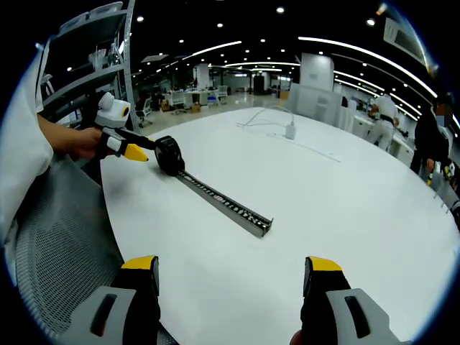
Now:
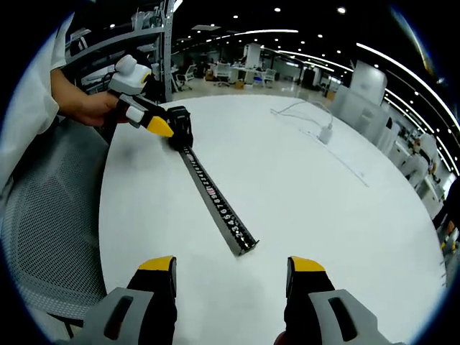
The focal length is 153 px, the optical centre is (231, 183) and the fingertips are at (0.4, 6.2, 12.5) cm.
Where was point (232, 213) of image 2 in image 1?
[243, 208]
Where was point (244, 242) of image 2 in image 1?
[261, 224]
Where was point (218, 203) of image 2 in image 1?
[229, 205]
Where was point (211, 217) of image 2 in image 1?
[227, 217]
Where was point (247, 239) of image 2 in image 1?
[263, 221]
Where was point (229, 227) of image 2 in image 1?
[246, 218]
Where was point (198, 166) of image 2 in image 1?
[198, 183]
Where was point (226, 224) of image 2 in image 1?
[242, 217]
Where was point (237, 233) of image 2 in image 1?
[253, 220]
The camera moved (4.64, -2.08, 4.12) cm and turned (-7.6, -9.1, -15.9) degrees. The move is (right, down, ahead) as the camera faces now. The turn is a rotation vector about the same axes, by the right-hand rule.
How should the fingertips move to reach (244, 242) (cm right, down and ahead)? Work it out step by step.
Same point in image 1: (261, 224)
Lens distortion: small
Corrected for the turn = (261, 224) rotated by (7.6, 9.1, 15.9) degrees = (276, 214)
Disparity in x = 276 − 244 = 32 px
Pixels from centre = 276 − 231 = 45 px
Depth = (focal length × move right − pixels from centre × move ahead) / disparity = (153 × 4.64 − 45 × 4.12) / 32 = (709.92 − 185.4) / 32 = 524.52 / 32 = 16.4 cm
Right of the camera ≈ 1.5 cm
Down from the camera ≈ 6.8 cm
Offset = (right, down, depth) − fingertips = (1.5, 6.8, 16.4) − (0.4, 6.2, 12.5) = (1.1, 0.6, 3.9) cm
If I closed now, would that point be between the fingertips? no
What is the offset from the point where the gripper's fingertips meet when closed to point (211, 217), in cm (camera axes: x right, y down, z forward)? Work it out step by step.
Same point in image 1: (227, 217)
Lens distortion: small
Corrected for the turn = (227, 217) rotated by (7.6, 9.1, 15.9) degrees = (245, 197)
Disparity in x = 245 − 211 = 34 px
Pixels from centre = 245 − 231 = 14 px
Depth = (focal length × move right − pixels from centre × move ahead) / disparity = (153 × 4.64 − 14 × 4.12) / 34 = (709.92 − 57.68) / 34 = 652.24 / 34 = 19.2 cm
Right of the camera = (x − centre x) × depth / focal length = (211 − 231) × 19.2 / 153 = -2.5 cm
Down from the camera = (y − centre y) × depth / focal length = (217 − 183) × 19.2 / 153 = 4.3 cm
Offset = (right, down, depth) − fingertips = (-2.5, 4.3, 19.2) − (0.4, 6.2, 12.5) = (-2.9, -1.9, 6.7) cm
If I closed now, would that point be between the fingertips? no
